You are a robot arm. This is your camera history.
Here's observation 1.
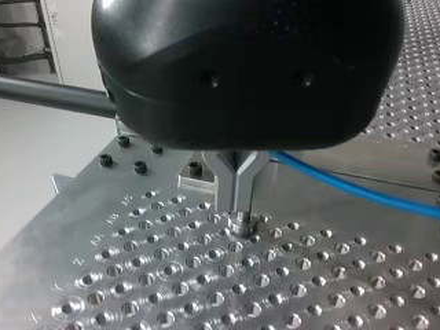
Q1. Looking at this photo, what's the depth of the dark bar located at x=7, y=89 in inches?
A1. Approximately 19.8 inches

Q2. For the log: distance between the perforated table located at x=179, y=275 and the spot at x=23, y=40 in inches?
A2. Approximately 83.9 inches

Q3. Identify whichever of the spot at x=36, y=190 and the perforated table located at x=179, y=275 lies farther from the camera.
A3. The spot at x=36, y=190

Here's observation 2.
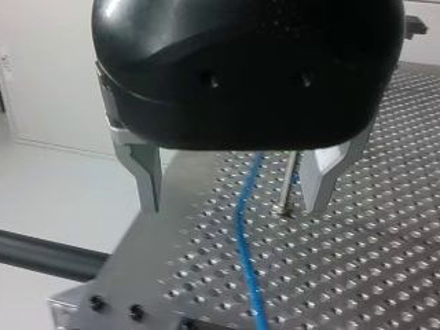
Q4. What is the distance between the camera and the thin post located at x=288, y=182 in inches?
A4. Approximately 15.4 inches

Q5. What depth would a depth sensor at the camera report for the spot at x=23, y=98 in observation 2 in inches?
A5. Approximately 63.8 inches

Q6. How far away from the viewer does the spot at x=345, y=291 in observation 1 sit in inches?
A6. Approximately 8.9 inches

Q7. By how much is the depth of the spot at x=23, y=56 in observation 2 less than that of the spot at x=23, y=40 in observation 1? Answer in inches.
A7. 20.1 inches

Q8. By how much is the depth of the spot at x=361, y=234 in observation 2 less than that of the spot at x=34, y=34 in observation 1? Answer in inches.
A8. 62.9 inches

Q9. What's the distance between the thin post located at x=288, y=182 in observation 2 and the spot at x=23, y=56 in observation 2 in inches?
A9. Approximately 56.3 inches

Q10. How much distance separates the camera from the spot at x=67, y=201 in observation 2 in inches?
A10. Approximately 57.1 inches

